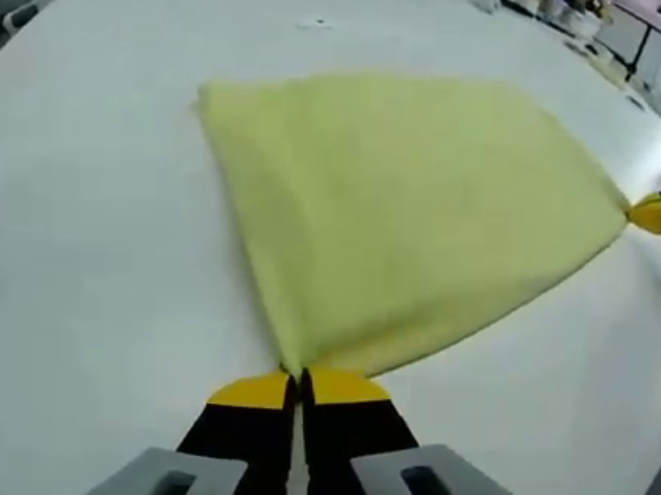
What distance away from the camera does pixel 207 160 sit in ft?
0.60

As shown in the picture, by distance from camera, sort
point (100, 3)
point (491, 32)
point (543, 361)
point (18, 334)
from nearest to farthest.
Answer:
1. point (18, 334)
2. point (543, 361)
3. point (100, 3)
4. point (491, 32)

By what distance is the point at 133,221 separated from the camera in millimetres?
151

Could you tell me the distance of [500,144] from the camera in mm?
238

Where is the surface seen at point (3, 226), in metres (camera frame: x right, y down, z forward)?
(-0.192, -0.008, 0.127)

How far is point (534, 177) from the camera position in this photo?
8.83 inches

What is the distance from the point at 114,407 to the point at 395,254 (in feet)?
0.47

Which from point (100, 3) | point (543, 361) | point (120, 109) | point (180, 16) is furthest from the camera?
point (100, 3)

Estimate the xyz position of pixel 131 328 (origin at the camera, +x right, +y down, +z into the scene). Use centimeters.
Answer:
(-8.4, 3.7, 12.2)

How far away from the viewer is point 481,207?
19.2 cm

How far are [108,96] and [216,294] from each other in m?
0.20

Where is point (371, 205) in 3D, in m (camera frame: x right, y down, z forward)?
(0.022, -0.022, 0.175)

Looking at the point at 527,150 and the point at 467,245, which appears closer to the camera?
the point at 467,245

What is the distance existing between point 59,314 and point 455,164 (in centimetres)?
24.4

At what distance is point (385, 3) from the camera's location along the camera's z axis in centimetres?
47.9

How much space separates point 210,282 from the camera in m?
0.14

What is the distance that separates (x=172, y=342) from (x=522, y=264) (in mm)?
189

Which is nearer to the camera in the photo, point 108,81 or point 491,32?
point 108,81

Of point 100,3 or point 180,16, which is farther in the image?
point 100,3

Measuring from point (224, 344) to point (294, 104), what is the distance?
0.530 feet

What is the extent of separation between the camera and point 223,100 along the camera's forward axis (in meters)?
0.21

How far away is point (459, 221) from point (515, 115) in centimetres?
18.6

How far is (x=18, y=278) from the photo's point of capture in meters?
0.12
